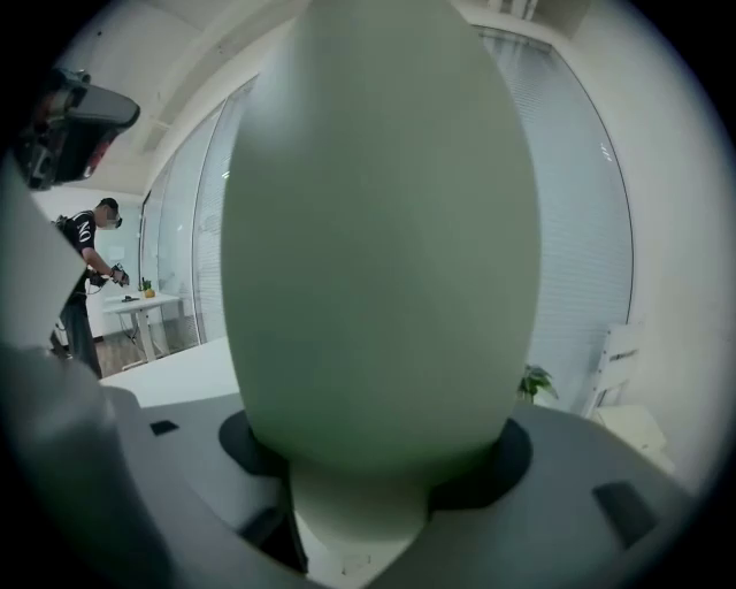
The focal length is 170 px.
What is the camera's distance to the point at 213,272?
2.373ft

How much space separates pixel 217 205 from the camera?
0.676 meters
